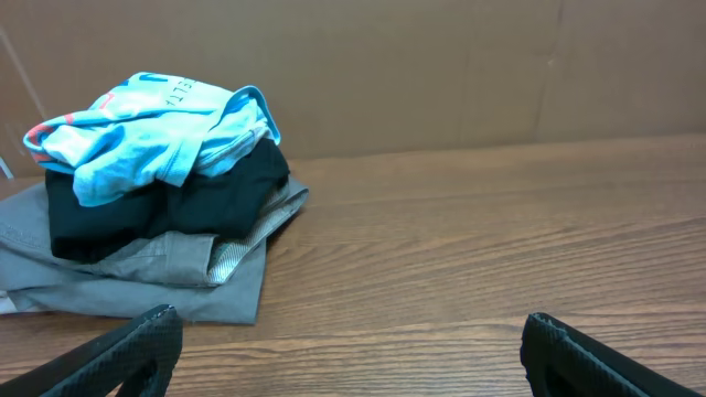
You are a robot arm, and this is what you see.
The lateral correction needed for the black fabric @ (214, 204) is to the left.
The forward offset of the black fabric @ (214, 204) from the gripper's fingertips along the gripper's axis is 215 millimeters.
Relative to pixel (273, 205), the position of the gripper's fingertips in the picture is lower.
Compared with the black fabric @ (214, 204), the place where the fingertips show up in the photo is lower.
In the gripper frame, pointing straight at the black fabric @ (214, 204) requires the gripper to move down.
